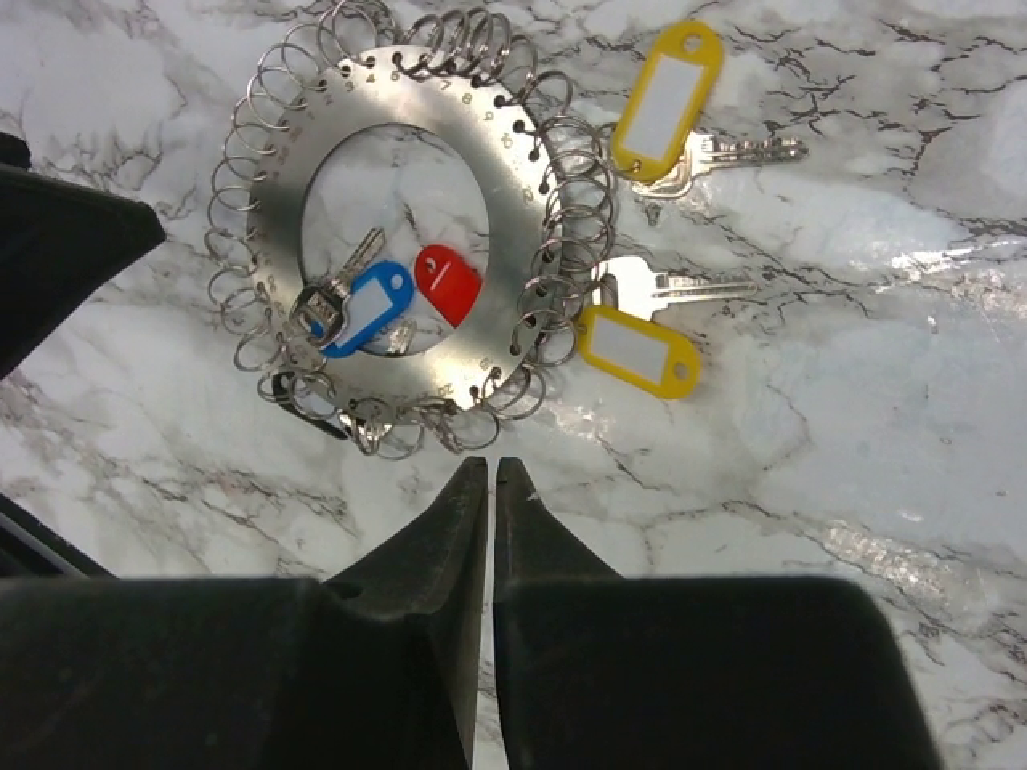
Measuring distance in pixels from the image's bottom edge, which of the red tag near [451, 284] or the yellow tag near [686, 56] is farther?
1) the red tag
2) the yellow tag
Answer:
2
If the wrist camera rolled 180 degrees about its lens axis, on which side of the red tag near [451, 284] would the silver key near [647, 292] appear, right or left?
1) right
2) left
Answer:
2
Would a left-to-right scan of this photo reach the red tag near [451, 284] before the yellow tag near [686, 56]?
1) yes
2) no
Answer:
1
